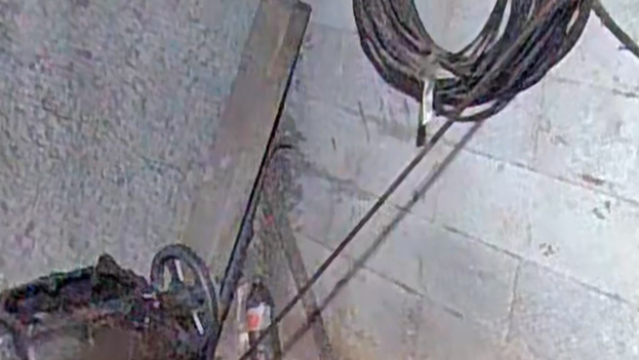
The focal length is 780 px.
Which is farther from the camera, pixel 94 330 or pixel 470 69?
pixel 470 69

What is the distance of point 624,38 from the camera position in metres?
1.317

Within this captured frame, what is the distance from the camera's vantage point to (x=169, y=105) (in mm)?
2133

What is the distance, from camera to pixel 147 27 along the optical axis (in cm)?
201.3

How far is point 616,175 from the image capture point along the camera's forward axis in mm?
1412

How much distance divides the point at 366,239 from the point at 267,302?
0.588 meters

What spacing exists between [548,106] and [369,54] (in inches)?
21.29

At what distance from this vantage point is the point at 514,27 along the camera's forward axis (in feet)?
4.342

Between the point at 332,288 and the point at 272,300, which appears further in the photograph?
the point at 272,300

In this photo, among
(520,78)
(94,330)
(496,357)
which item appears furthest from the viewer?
(496,357)

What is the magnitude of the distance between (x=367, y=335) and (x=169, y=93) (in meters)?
0.834

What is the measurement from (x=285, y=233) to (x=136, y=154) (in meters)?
0.501

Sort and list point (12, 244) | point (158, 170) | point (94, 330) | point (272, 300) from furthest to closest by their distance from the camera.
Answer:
point (272, 300), point (158, 170), point (12, 244), point (94, 330)

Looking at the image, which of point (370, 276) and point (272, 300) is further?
point (272, 300)

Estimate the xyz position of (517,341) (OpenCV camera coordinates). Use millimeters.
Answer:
(441, 359, 1725)

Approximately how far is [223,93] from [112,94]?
11.71 inches

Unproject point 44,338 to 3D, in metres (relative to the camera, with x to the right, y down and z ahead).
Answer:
(-0.366, 0.212, 1.090)

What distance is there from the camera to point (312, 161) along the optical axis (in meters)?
2.162

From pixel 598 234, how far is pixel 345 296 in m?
0.801

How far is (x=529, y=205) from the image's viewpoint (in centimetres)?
159.4

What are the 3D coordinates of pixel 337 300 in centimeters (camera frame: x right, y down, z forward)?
(5.1, 32.2, 211.7)

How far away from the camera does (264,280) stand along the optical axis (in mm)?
2410

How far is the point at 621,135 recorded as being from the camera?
138.6 centimetres
